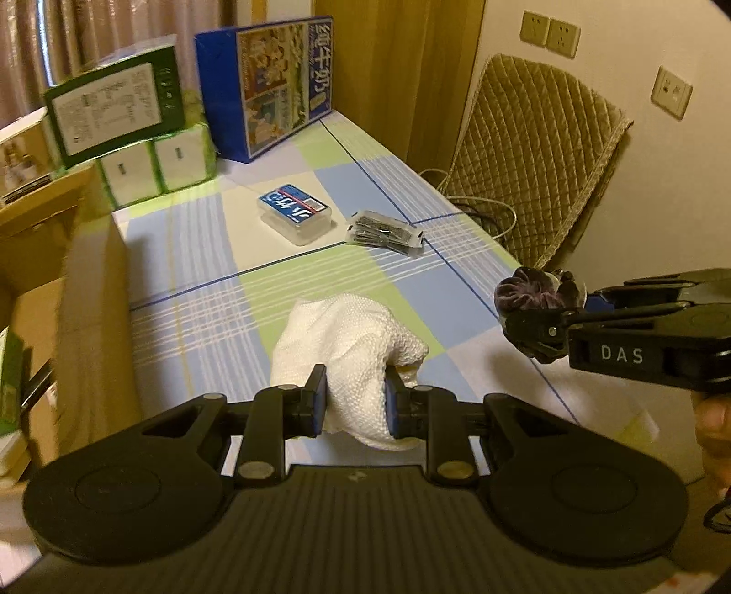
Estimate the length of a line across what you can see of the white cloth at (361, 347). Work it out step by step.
True size ≈ 6.5 cm
Opposite edges: (333, 432), (377, 302)
Size in pixels = √((377 - 333)² + (432 - 302)²) = 137 px
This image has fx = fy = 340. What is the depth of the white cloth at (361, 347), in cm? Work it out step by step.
Distance = focal length · true size / size in pixels = 340 · 6.5 / 137 = 16.1 cm
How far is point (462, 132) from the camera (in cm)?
94.7
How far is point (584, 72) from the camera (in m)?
0.54
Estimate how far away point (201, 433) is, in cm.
7.0
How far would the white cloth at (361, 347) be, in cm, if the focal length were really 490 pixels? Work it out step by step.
Distance = focal length · true size / size in pixels = 490 · 6.5 / 137 = 23.2 cm
